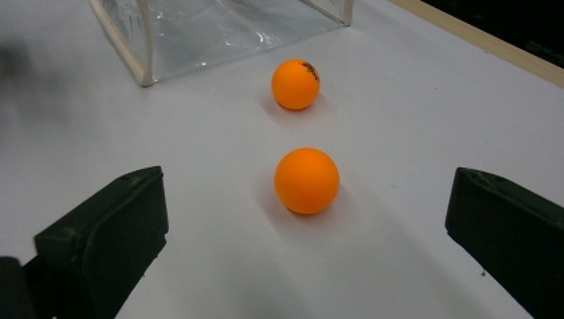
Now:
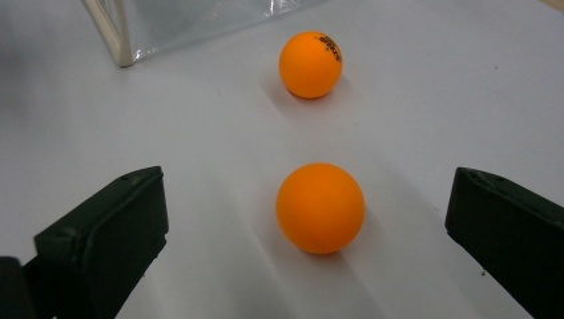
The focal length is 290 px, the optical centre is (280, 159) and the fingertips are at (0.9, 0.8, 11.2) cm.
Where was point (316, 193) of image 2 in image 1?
[304, 166]
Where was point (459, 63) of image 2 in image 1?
[410, 84]
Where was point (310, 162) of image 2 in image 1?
[299, 148]
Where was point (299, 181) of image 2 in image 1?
[291, 159]
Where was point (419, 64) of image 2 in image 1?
[379, 85]
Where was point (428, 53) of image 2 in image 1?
[386, 77]
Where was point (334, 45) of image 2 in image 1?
[313, 69]
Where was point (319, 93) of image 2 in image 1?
[303, 105]
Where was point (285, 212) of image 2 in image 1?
[281, 181]
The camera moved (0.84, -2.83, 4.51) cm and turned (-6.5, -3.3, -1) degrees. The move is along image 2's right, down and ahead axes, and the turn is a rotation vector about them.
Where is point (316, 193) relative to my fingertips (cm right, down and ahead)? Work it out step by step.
Match in image 1: (304, 166)
Lens distortion: small
Corrected for the turn = (304, 166) rotated by (6.5, 3.3, 1) degrees = (321, 134)
Shift in y = 134 - 193 = -59 px
Pixels from centre = 134 - 159 = -25 px
Depth = (focal length × move down - pixels from centre × move ahead) / shift = (290 × (-2.83) - (-25) × 4.51) / (-59) = (-820.7 - (-112.75)) / (-59) = -707.95 / (-59) = 12.0 cm
Right of the camera = (x - centre x) × depth / focal length = (316 - 280) × 12.0 / 290 = 1.5 cm
Down from the camera = (y - centre y) × depth / focal length = (193 - 159) × 12.0 / 290 = 1.4 cm
Offset = (right, down, depth) - fingertips = (1.5, 1.4, 12.0) - (0.9, 0.8, 11.2) = (0.6, 0.6, 0.8) cm
Between the fingers? maybe
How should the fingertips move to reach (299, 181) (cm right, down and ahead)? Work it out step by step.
Match in image 1: (291, 159)
Lens distortion: small
Corrected for the turn = (291, 159) rotated by (6.5, 3.3, 1) degrees = (308, 126)
Shift in y = 126 - 181 = -55 px
Pixels from centre = 126 - 159 = -33 px
Depth = (focal length × move down - pixels from centre × move ahead) / shift = (290 × (-2.83) - (-33) × 4.51) / (-55) = (-820.7 - (-148.83)) / (-55) = -671.87 / (-55) = 12.2 cm
Right of the camera = (x - centre x) × depth / focal length = (299 - 280) × 12.2 / 290 = 0.8 cm
Down from the camera = (y - centre y) × depth / focal length = (181 - 159) × 12.2 / 290 = 0.9 cm
Offset = (right, down, depth) - fingertips = (0.8, 0.9, 12.2) - (0.9, 0.8, 11.2) = (-0.1, 0.1, 1.0) cm
Between the fingers? maybe
